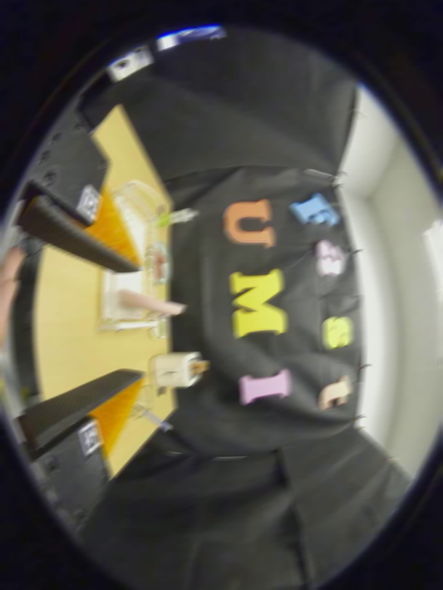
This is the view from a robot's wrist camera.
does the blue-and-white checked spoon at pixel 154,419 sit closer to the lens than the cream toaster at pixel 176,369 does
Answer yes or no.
Yes

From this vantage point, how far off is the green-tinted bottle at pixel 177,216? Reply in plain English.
The distance between the lens and the green-tinted bottle at pixel 177,216 is 80.6 centimeters.

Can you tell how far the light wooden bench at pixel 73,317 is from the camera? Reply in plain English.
The light wooden bench at pixel 73,317 has a depth from the camera of 28.5 centimeters.

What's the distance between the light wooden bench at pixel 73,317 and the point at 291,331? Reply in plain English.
In the real scene, the light wooden bench at pixel 73,317 and the point at 291,331 are separated by 105.1 centimeters, point to point.

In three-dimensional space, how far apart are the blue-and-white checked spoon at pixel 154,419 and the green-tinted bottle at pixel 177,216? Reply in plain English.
The straight-line distance between the blue-and-white checked spoon at pixel 154,419 and the green-tinted bottle at pixel 177,216 is 77.1 centimeters.

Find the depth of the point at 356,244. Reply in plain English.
The point at 356,244 appears at a camera distance of 104.2 centimeters.

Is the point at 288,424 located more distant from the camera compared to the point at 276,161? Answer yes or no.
No

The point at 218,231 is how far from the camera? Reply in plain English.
The point at 218,231 sits 108.2 centimeters from the camera.

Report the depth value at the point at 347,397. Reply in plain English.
The point at 347,397 appears at a camera distance of 88.6 centimeters.

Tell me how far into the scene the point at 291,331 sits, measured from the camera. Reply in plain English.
Relative to the camera, the point at 291,331 sits at a depth of 98.6 centimeters.

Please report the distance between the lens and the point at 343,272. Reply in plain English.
Looking through the camera, the point at 343,272 is about 101.0 centimeters away.

